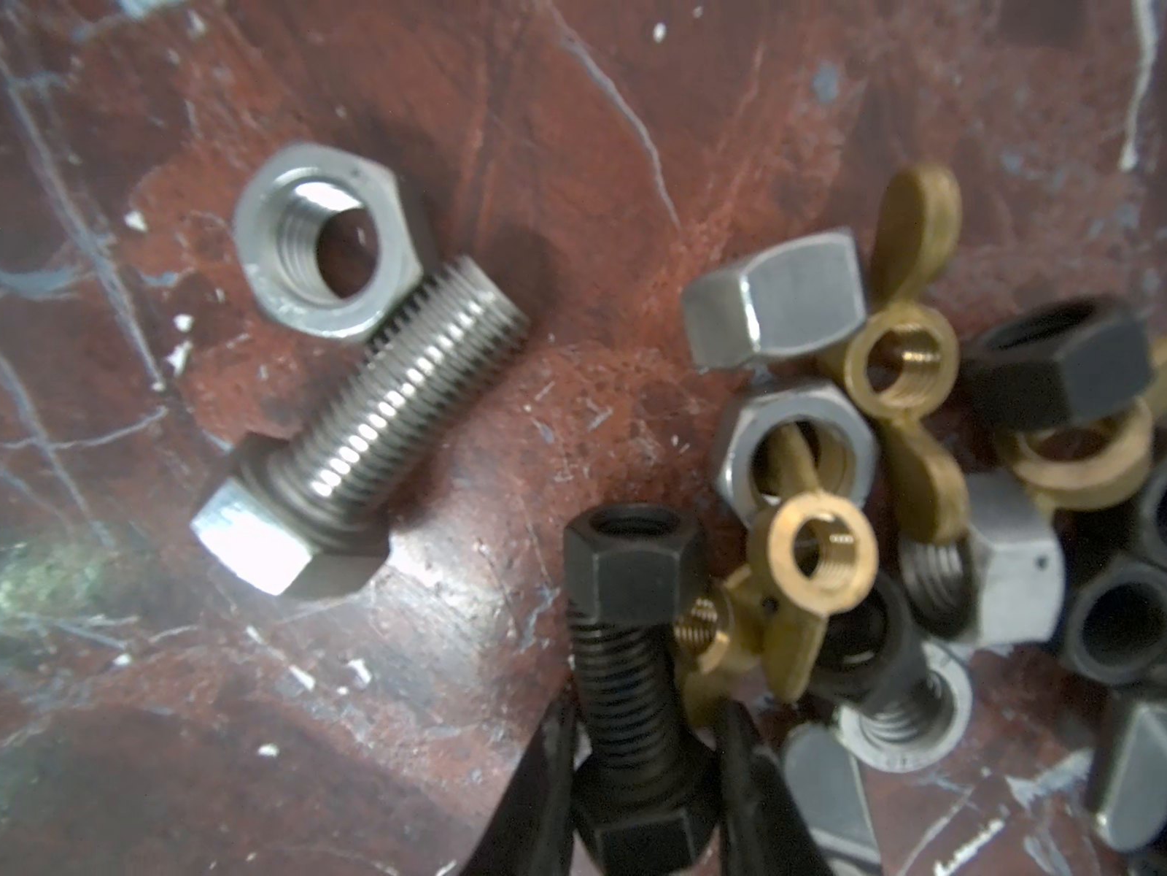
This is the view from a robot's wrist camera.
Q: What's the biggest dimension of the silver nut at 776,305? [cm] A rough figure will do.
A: I'd put the silver nut at 776,305 at 2 cm.
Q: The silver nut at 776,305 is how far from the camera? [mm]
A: I'd estimate 61 mm.
